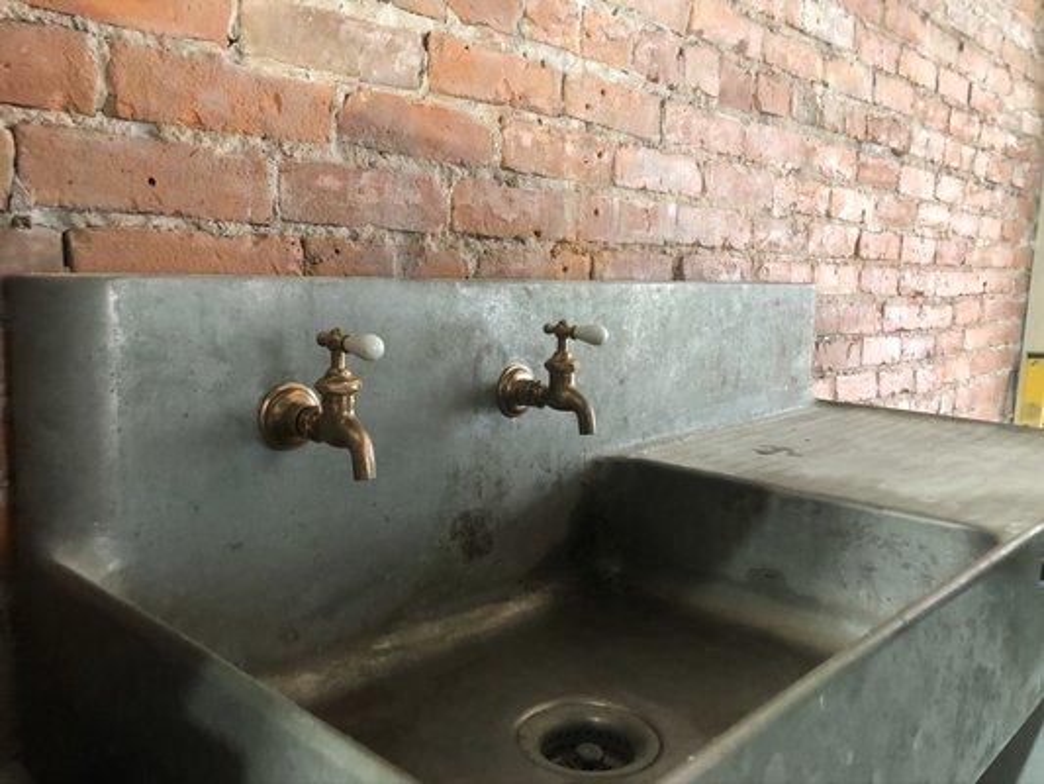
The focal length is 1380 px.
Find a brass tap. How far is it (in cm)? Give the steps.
Location: (324, 404)
Opposite edges: (296, 447), (361, 336)
Apparent size = sqrt((361 - 296)**2 + (447 - 336)**2) = 129 px
True size ~ 9.3 cm
Distance from the camera = focal length * true size / apparent size = 1380 * 9.3 / 129 = 99.5 cm
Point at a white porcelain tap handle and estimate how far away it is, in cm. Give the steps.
Location: (351, 343)
Opposite edges: (316, 338), (382, 351)
Apparent size = sqrt((382 - 316)**2 + (351 - 338)**2) = 67 px
True size ~ 4.8 cm
Distance from the camera = focal length * true size / apparent size = 1380 * 4.8 / 67 = 98.9 cm
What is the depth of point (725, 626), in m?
1.234
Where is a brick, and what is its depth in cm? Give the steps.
Location: (140, 175)
Opposite edges: (18, 159), (271, 193)
Apparent size = sqrt((271 - 18)**2 + (193 - 159)**2) = 255 px
True size ~ 19.0 cm
Distance from the camera = focal length * true size / apparent size = 1380 * 19.0 / 255 = 102.8 cm
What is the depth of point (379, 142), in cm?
117.3
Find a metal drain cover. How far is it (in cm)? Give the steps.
Location: (588, 737)
Opposite edges: (516, 730), (659, 747)
Apparent size = sqrt((659 - 516)**2 + (747 - 730)**2) = 144 px
True size ~ 11.2 cm
Distance from the camera = focal length * true size / apparent size = 1380 * 11.2 / 144 = 107.3 cm
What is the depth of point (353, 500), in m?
1.093
